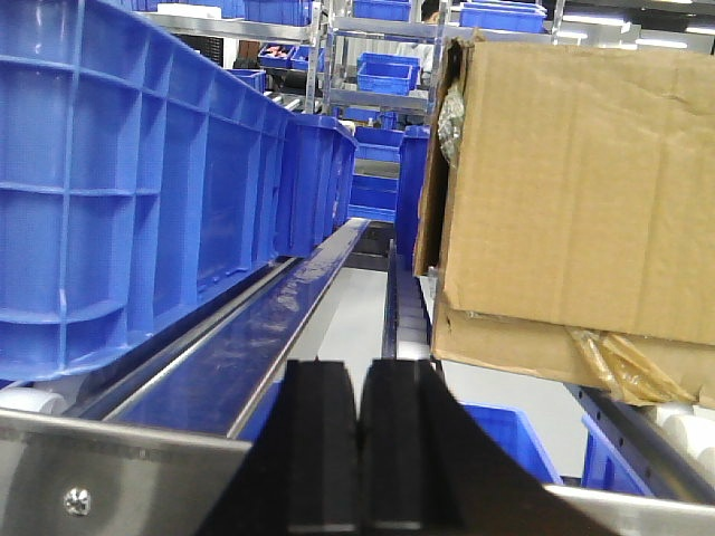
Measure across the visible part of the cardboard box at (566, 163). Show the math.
True span ≈ 19.4 cm
Edges: (563, 380), (569, 45)
Apparent span = √((569 − 563)² + (380 − 45)²) = 335 px
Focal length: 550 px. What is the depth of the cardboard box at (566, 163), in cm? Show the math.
Depth = focal length × true span / apparent span = 550 × 19.4 / 335 = 31.9 cm
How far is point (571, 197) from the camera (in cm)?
31.7
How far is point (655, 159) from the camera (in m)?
0.306
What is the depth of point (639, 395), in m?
0.325
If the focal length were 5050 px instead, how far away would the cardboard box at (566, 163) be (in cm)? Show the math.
Depth = focal length × true span / apparent span = 5050 × 19.4 / 335 = 292.4 cm
